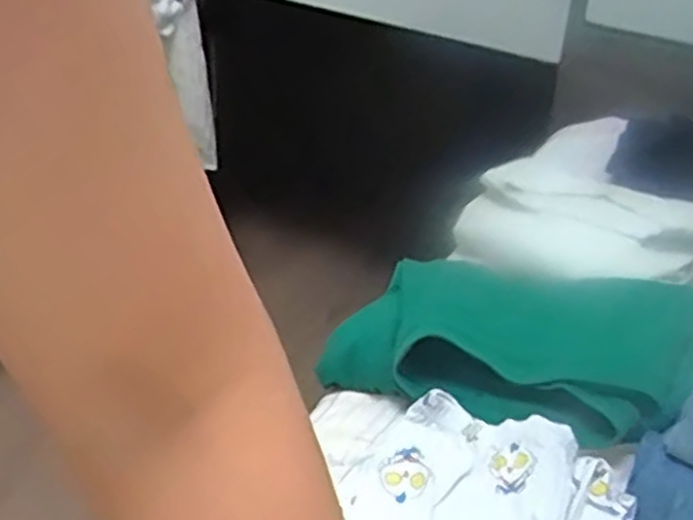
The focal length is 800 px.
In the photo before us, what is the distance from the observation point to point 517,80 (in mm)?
1027

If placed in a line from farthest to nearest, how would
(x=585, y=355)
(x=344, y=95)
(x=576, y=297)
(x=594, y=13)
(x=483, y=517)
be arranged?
(x=344, y=95), (x=594, y=13), (x=576, y=297), (x=585, y=355), (x=483, y=517)

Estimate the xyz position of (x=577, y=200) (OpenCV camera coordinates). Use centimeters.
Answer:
(23.4, -6.0, 80.9)

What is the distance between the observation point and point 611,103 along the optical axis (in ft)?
3.384

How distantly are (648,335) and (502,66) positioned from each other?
52.7 centimetres

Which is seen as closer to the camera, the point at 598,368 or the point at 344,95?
the point at 598,368

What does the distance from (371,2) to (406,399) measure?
666 mm

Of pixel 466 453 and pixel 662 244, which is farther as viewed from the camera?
pixel 662 244

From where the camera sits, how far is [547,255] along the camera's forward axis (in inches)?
31.72

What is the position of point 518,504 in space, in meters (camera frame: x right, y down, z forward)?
(0.105, 0.149, 0.490)

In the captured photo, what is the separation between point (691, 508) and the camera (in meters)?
0.521

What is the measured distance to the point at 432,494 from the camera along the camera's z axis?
0.503 meters

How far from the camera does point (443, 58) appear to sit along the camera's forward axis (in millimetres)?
1083

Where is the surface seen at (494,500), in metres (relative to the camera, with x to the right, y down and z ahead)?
(0.093, 0.151, 0.503)

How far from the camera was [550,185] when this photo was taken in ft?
2.756

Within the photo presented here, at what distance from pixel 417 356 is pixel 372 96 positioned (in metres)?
0.557

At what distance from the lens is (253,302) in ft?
0.832

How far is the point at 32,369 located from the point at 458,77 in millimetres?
921

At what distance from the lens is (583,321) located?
2.126 ft

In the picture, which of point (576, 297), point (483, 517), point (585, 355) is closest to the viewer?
point (483, 517)

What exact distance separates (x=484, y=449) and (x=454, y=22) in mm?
670

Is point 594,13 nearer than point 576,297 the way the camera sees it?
No

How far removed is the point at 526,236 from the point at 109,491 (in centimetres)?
63.2
